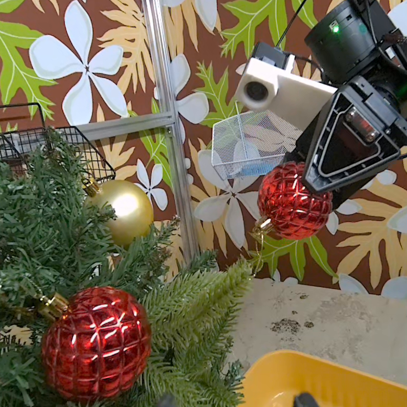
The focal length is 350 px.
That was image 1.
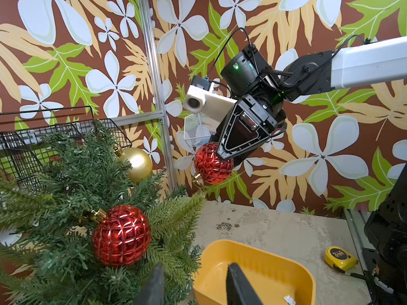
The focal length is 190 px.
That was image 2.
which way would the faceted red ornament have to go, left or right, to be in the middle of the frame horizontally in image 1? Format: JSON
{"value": "right"}
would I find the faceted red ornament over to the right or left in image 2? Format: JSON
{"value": "left"}
